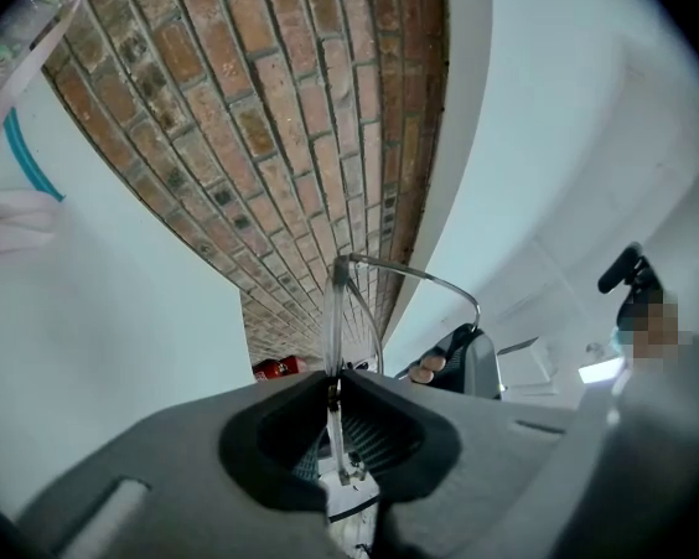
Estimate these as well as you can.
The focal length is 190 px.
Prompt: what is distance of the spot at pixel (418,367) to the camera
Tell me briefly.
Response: Maybe 18.1 centimetres.

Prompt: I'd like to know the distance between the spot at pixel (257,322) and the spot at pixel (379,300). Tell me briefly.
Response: ~78.2 centimetres

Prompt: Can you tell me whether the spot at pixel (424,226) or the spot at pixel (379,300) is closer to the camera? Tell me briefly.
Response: The spot at pixel (424,226).

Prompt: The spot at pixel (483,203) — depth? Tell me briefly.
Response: Roughly 53.0 centimetres.

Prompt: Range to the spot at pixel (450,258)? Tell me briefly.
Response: About 79.9 centimetres from the camera.

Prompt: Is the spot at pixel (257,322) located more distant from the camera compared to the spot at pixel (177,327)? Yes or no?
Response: yes

